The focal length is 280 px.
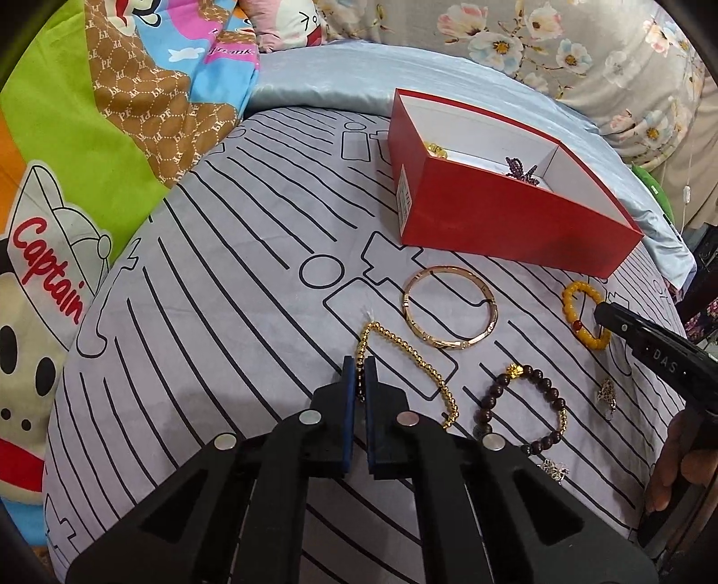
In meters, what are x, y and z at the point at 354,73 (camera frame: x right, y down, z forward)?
(-0.008, -0.368, 0.361)

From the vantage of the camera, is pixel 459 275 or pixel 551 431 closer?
pixel 551 431

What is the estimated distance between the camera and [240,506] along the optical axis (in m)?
0.05

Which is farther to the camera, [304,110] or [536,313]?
[304,110]

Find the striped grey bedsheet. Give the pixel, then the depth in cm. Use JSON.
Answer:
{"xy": [216, 292], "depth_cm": 14.0}

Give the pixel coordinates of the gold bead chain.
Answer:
(406,351)

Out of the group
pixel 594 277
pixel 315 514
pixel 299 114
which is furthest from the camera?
pixel 299 114

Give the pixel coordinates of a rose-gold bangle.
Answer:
[450,307]

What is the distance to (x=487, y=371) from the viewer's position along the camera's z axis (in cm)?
13.4

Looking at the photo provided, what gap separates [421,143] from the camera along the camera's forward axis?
135 millimetres

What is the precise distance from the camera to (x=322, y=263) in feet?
0.53

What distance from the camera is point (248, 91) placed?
0.945 ft

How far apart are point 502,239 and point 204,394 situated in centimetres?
19.9

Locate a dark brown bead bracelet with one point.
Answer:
(523, 409)

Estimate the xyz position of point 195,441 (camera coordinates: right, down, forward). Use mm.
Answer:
(-74, 68, 95)

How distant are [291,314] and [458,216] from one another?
0.11 m

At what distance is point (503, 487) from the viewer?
0.04 m

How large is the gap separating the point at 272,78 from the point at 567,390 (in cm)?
50.8

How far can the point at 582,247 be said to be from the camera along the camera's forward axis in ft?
0.54

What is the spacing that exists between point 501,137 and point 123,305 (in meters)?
0.40

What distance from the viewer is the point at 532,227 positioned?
0.15 meters
